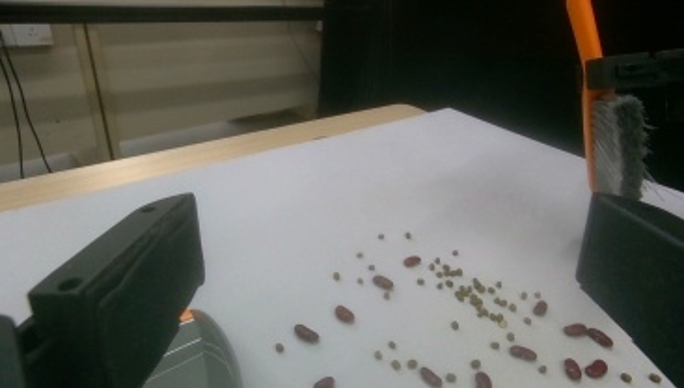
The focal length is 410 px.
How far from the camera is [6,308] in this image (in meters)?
0.255

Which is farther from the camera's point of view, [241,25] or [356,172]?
[241,25]

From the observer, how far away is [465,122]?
635 millimetres

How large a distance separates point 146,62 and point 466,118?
1.153 metres

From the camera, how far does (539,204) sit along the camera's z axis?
42.9cm

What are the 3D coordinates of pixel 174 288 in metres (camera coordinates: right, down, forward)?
(-0.032, 0.018, 0.078)

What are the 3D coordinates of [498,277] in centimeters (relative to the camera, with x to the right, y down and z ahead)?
(12.5, 6.6, 32.0)

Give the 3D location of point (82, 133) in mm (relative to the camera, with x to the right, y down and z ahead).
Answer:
(-834, -196, 1305)

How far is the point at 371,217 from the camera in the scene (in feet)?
1.243

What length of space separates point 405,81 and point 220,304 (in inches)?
50.85

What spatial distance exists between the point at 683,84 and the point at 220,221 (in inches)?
14.93

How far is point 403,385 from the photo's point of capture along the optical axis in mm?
232

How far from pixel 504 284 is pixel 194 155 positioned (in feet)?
1.233

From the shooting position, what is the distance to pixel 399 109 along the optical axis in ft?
2.402

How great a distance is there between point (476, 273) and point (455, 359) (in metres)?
0.090

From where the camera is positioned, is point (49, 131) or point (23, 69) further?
point (49, 131)

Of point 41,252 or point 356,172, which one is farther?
point 356,172

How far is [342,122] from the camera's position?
0.641 metres

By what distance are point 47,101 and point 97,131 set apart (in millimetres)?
166

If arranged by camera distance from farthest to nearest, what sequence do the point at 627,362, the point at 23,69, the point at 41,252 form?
the point at 23,69 → the point at 41,252 → the point at 627,362

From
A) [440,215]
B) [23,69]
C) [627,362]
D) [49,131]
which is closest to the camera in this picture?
[627,362]

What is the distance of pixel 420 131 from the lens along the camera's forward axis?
0.586 m

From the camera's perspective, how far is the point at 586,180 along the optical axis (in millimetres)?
491
